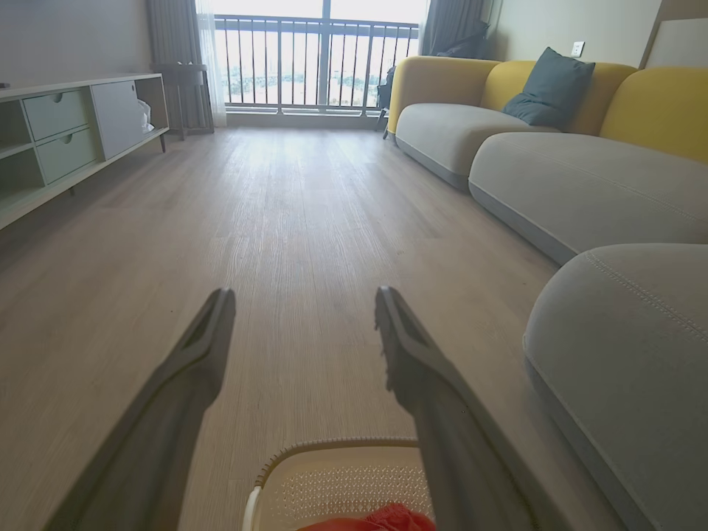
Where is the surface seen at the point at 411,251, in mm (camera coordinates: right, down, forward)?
(199, -52, 1315)

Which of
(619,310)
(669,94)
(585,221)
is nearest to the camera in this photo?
(619,310)

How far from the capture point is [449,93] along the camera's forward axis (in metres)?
2.702

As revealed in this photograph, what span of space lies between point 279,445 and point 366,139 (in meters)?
2.785

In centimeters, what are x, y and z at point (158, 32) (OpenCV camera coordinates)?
(-163.7, -197.6, 279.1)

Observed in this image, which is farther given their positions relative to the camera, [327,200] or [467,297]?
[327,200]

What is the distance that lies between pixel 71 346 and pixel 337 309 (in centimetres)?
65.2

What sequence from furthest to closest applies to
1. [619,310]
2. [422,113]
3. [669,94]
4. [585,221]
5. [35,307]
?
[422,113] > [669,94] > [585,221] > [35,307] > [619,310]

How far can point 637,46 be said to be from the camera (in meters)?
1.880

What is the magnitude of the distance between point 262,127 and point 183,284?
2665 mm

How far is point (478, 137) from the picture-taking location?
1800 millimetres

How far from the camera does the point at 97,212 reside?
1442 millimetres

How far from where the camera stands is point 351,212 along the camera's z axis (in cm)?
161.3

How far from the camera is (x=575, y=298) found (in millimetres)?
626

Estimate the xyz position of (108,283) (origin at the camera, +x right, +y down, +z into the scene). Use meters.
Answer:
(-0.724, 0.055, 0.998)

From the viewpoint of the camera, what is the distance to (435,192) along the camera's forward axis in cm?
190.5

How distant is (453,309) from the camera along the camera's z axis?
1.039 metres

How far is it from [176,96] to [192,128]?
29.7 centimetres

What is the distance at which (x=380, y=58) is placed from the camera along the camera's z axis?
137.89 inches

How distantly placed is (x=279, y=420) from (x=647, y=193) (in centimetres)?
103.5

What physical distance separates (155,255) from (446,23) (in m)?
3.362

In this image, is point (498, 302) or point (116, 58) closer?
point (498, 302)
